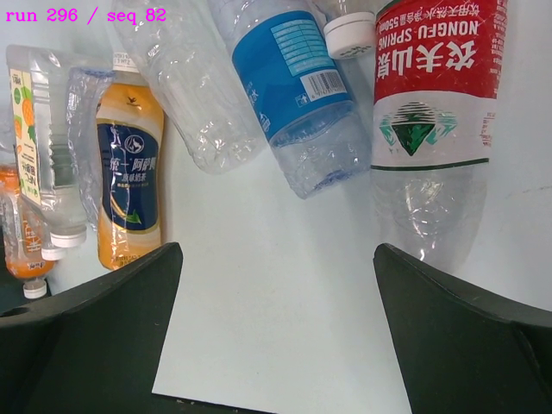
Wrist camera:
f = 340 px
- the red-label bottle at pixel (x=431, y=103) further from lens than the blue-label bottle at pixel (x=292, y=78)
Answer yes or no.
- no
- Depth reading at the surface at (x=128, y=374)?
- 3.9 in
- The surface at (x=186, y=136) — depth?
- 10.7 in
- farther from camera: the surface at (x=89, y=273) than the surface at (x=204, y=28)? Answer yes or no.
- yes
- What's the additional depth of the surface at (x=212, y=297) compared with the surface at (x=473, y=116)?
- 8.1 in
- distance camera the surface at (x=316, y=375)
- 12.2 in
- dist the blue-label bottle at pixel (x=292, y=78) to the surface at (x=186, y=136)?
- 4.3 in
